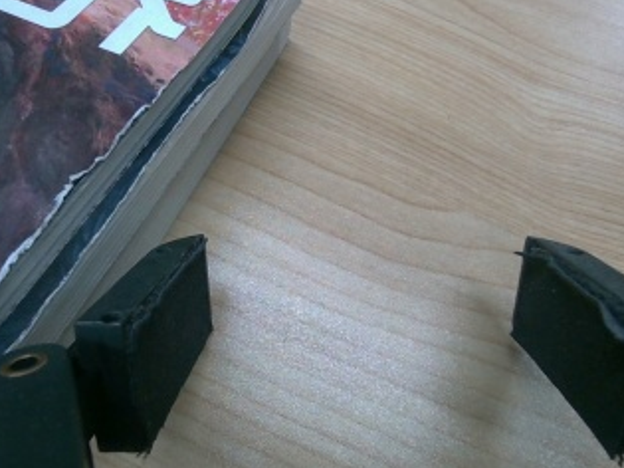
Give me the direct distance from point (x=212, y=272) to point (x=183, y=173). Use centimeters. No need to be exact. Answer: approx. 3 centimeters
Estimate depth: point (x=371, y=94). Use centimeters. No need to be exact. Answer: approx. 14 centimeters
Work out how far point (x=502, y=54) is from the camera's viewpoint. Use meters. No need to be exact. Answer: approx. 0.15 meters
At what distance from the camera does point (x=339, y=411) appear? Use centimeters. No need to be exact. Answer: approx. 10 centimeters
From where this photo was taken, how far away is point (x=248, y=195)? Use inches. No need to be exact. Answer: approx. 5 inches
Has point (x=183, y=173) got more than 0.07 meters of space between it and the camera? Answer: yes
